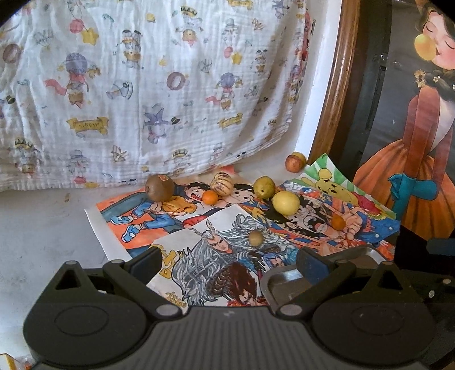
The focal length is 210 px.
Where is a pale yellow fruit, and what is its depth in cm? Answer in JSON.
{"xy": [286, 203], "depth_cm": 45.1}
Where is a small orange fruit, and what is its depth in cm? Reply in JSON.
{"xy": [209, 197], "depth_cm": 44.1}
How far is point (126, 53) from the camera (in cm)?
24.9
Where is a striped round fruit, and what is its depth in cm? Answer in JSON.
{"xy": [221, 184], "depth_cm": 46.6}
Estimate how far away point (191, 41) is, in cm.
30.3
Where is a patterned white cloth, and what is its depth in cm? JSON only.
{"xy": [114, 93], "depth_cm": 27.4}
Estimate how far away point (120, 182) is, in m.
0.374
